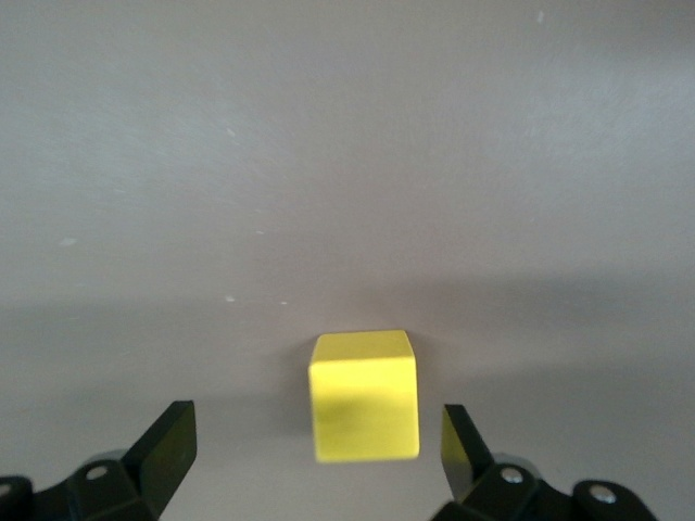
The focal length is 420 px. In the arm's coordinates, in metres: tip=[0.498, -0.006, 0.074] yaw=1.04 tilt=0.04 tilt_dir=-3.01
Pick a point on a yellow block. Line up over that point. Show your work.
Yellow block: pixel (363, 380)
Where the gripper would land: (326, 394)
Offset right in the image ≈ 0.016 m
Offset up in the image ≈ 0.006 m
Image right, in the arm's axes = (cos(yaw), sin(yaw)) = (cos(1.04), sin(1.04)) = (0.506, 0.862)
Image up, in the arm's axes = (-sin(yaw), cos(yaw)) = (-0.862, 0.506)
Move = offset right * image right + offset up * image up = 0.016 * (0.506, 0.862) + 0.006 * (-0.862, 0.506) = (0.003, 0.017) m
Target = tip + move = (0.498, -0.006) + (0.003, 0.017) = (0.501, 0.011) m
Length of the move = sqrt(0.003^2 + 0.017^2) = 0.017 m
Lined up before the move (within 0.02 m)? 0.017 < 0.02, so yes
